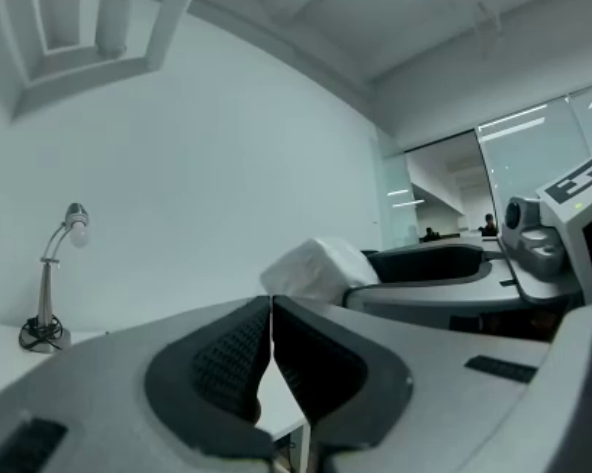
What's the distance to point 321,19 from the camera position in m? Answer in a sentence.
From where the picture was taken, point 321,19 is about 1.61m away.

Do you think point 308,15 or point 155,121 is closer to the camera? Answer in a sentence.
Between point 308,15 and point 155,121, the one more in the foreground is point 155,121.

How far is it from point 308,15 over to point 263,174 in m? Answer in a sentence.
As the crow flies, point 308,15 to point 263,174 is 2.00m.

